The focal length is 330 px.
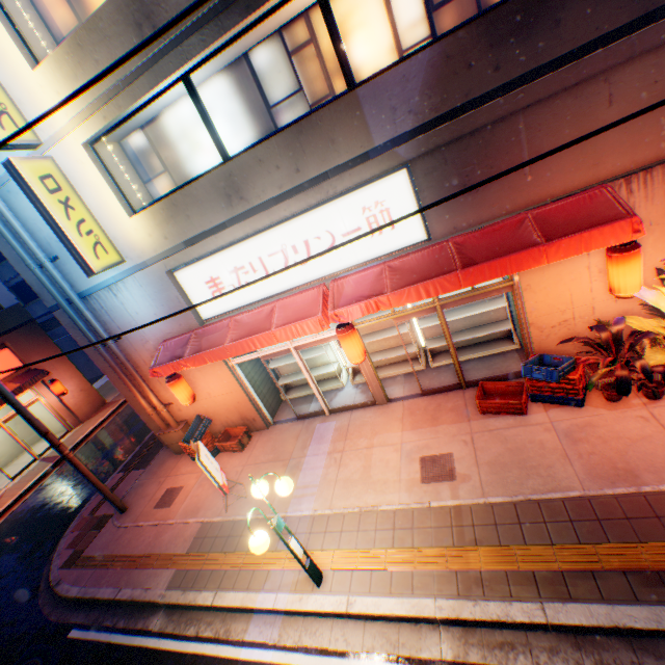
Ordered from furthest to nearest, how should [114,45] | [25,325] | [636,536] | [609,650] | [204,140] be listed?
[25,325], [204,140], [114,45], [636,536], [609,650]

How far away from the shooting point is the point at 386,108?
566 cm

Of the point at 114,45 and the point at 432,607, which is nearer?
the point at 432,607

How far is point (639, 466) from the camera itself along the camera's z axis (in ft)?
17.1

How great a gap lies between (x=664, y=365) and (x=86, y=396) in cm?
2350

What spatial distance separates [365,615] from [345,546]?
3.62 ft

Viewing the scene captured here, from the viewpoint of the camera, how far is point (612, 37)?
471 cm

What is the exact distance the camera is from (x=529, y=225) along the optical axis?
223 inches

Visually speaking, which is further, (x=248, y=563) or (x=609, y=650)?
(x=248, y=563)

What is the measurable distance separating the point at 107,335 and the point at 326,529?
7797mm

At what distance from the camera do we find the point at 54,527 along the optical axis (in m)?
10.9

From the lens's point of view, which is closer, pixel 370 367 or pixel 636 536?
pixel 636 536

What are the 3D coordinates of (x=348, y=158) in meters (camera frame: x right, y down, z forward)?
(0.30, -3.22, 6.15)

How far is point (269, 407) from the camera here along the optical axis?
10633 millimetres

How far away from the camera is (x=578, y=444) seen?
19.4ft

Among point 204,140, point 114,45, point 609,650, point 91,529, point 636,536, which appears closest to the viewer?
point 609,650

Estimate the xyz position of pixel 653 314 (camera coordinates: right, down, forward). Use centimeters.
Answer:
(585, -33, 607)

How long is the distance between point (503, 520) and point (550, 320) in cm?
400

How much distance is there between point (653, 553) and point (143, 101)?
431 inches

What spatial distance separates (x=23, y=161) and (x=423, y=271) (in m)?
8.34

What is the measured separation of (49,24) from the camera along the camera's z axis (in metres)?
6.99

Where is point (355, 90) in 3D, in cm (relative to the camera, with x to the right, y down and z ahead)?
(40, -409, 562)

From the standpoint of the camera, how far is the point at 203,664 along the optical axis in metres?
5.54
